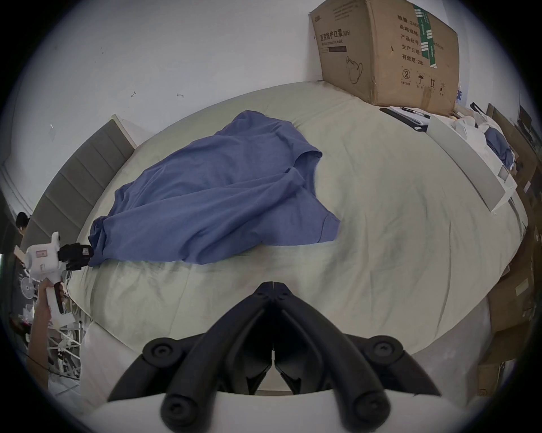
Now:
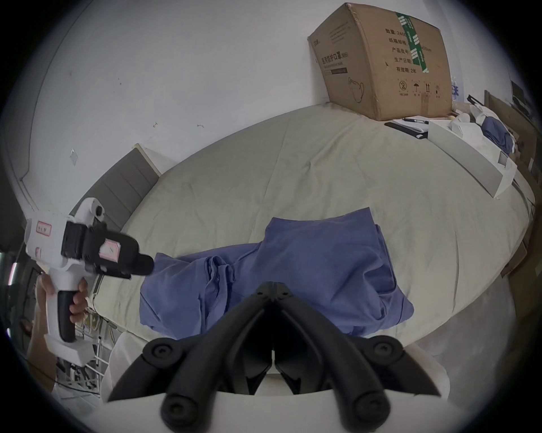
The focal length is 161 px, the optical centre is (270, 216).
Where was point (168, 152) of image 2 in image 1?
[145, 123]
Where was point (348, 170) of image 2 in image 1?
[333, 152]
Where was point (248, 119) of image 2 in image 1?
[232, 90]
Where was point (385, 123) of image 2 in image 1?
[381, 109]
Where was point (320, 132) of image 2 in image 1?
[306, 108]
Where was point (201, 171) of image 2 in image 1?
[174, 143]
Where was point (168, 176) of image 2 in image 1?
[143, 148]
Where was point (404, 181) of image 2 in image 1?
[398, 174]
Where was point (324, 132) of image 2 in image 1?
[311, 109]
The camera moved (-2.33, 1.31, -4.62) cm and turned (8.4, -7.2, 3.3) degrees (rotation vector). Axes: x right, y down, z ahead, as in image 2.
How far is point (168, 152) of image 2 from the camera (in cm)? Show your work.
In image 1: (145, 123)
Lens distortion: too large to triangulate
Depth by eye ≈ 108.4 cm
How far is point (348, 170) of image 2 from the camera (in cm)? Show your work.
In image 1: (333, 152)
Lens distortion: too large to triangulate
Depth by eye ≈ 31.4 cm
